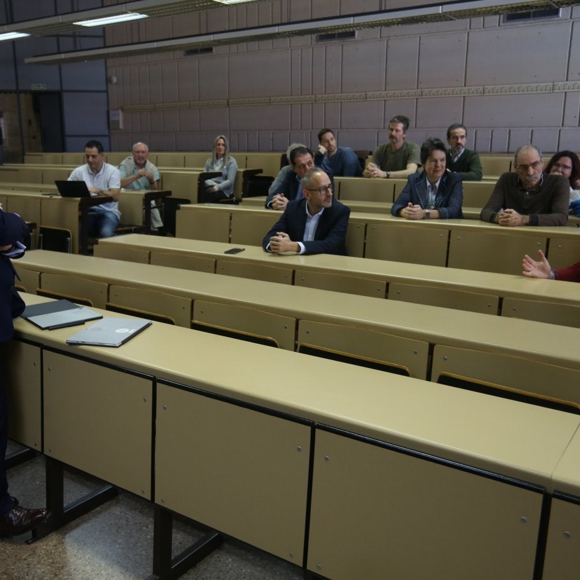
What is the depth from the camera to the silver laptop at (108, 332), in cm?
191.4
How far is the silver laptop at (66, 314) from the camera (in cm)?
212.7
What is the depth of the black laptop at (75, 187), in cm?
523.0
